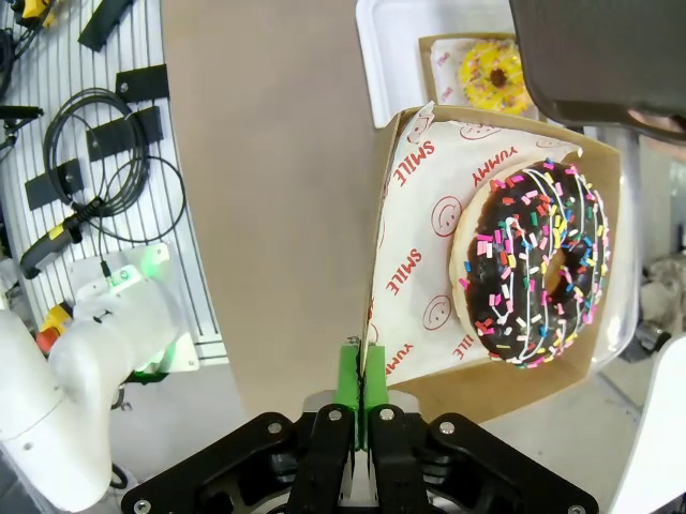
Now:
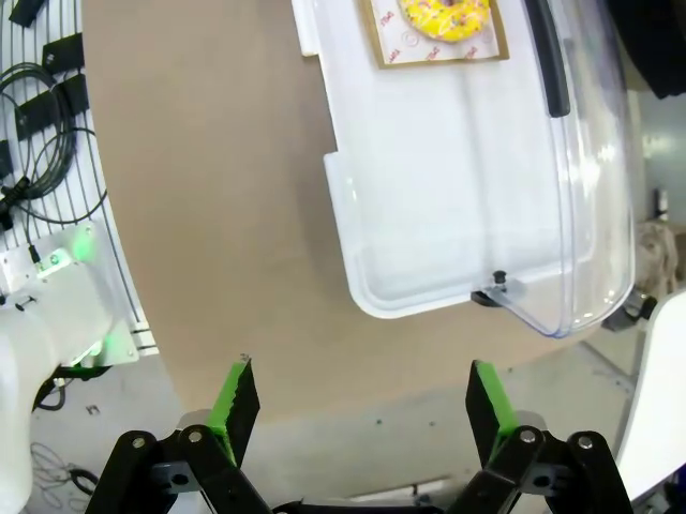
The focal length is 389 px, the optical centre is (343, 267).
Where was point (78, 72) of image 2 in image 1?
[152, 104]
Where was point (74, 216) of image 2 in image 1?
[145, 237]
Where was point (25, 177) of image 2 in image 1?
[98, 197]
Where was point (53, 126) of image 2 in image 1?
[126, 152]
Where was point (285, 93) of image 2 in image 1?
[357, 156]
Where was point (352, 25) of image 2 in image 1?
[416, 99]
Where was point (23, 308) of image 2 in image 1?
[100, 321]
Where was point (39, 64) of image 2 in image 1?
[111, 91]
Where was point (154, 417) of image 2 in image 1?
[185, 417]
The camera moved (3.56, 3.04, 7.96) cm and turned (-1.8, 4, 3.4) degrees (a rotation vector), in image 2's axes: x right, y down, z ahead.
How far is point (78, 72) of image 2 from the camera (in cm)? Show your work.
In image 1: (152, 104)
Lens distortion: too large to triangulate
Depth by eye ≈ 43.8 cm
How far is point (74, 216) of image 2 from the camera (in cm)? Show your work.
In image 1: (145, 237)
Lens distortion: too large to triangulate
Depth by eye ≈ 50.3 cm
